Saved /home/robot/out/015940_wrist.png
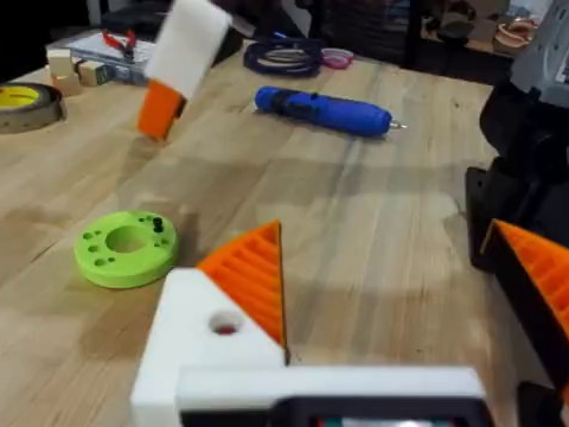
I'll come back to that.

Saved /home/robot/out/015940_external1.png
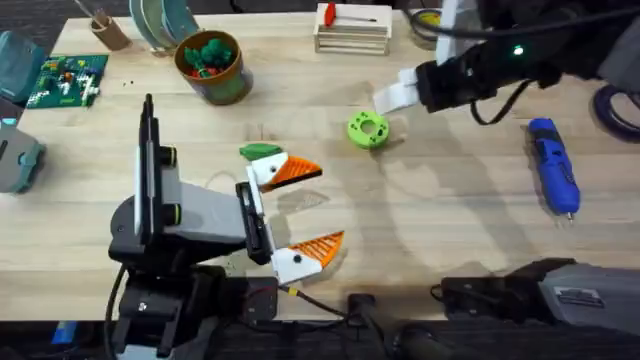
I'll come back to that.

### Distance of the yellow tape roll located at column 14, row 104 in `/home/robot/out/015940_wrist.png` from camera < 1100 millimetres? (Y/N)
Y

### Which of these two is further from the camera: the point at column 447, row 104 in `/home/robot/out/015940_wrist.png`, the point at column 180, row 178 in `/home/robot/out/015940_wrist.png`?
the point at column 447, row 104 in `/home/robot/out/015940_wrist.png`

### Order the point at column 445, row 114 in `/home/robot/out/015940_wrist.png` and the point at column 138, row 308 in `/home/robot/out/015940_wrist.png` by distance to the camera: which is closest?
the point at column 138, row 308 in `/home/robot/out/015940_wrist.png`

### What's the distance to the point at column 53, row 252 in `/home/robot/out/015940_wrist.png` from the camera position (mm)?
388 millimetres

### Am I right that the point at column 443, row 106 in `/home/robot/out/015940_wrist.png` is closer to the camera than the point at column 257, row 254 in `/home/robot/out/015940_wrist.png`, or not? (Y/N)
N

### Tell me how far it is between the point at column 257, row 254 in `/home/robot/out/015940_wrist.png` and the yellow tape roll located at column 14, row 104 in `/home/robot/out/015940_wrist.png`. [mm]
567 millimetres

